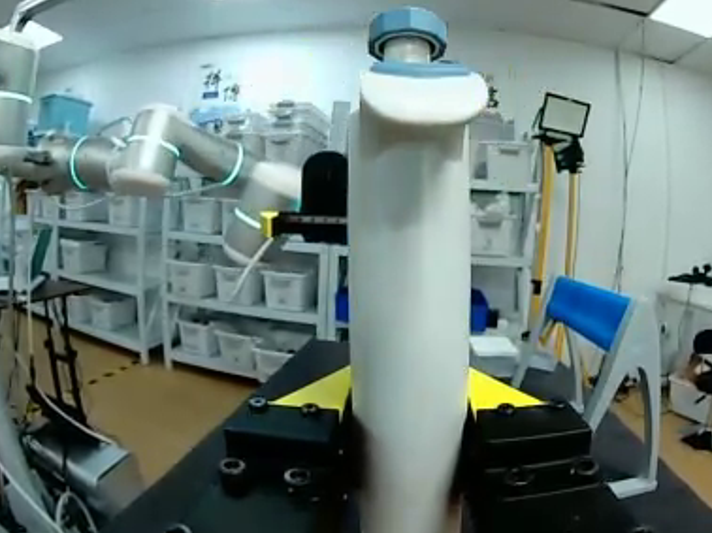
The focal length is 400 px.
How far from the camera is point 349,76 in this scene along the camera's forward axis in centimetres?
268.9

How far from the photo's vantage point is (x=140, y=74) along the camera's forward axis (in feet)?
9.959

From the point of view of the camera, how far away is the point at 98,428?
1.624 metres

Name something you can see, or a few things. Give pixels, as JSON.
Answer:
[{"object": "pipette", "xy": [413, 353]}]

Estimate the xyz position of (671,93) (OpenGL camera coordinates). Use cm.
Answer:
(251.8, 135.9, -222.5)

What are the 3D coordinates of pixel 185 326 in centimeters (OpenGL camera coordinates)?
(-118.6, -43.3, -256.3)

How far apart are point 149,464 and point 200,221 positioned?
5.140ft

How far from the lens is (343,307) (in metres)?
2.240

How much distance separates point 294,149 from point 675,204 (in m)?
2.834

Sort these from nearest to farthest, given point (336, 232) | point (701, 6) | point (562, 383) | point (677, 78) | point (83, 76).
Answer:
point (336, 232) < point (562, 383) < point (701, 6) < point (677, 78) < point (83, 76)

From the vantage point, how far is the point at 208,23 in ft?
8.691

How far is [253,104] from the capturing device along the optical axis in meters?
2.836

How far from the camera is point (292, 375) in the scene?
854 mm

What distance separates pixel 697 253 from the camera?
230.7cm

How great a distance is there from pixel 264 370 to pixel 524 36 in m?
2.949

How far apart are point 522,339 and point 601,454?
1.645 m

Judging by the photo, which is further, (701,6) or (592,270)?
(592,270)

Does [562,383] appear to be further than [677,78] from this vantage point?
No
